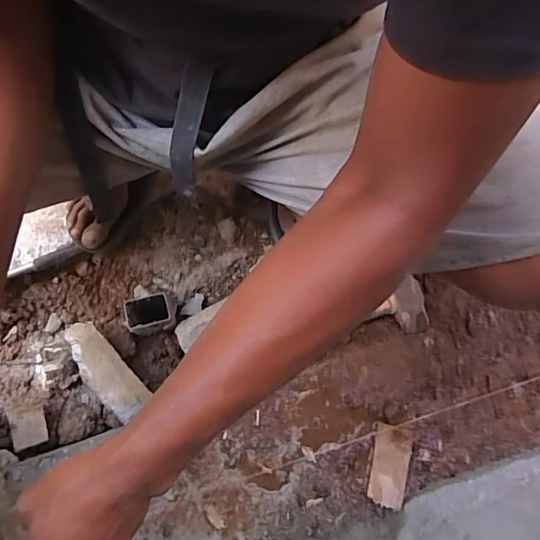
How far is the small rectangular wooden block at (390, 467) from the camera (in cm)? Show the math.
Edges: (396, 426), (384, 508)
Physical size ~ 10.4 cm
Size in pixels = sqrt((396 - 384)**2 + (508 - 426)**2) = 83 px
Focal length ~ 470 px
Distance from the camera = focal length * physical size / size in pixels = 470 * 10.4 / 83 = 58.9 cm
